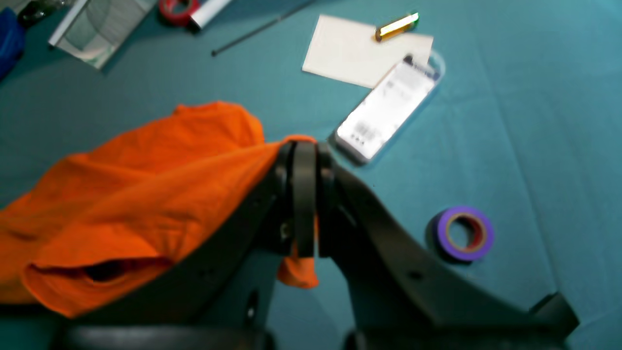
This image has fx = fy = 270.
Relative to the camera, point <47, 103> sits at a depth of 32 cm.
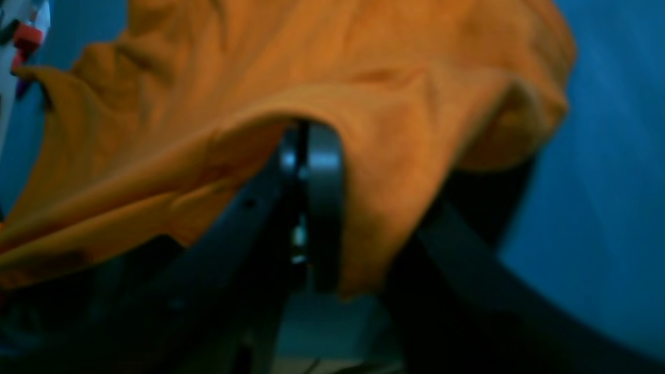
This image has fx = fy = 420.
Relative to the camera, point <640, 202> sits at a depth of 15 cm.
